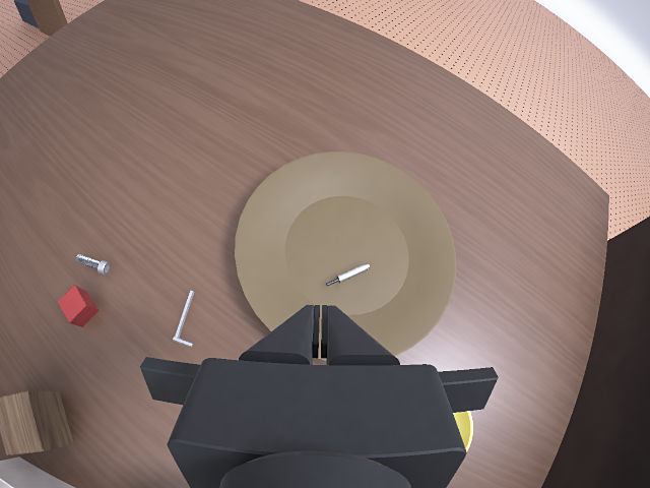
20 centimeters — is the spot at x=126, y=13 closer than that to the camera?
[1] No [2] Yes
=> [1] No
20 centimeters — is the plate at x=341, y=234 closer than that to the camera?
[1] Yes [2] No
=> [2] No
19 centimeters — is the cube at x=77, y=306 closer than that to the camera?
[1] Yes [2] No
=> [2] No
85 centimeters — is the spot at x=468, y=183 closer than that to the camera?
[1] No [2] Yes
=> [2] Yes
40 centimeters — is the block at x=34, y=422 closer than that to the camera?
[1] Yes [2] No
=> [1] Yes
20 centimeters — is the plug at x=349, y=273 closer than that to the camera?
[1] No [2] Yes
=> [1] No
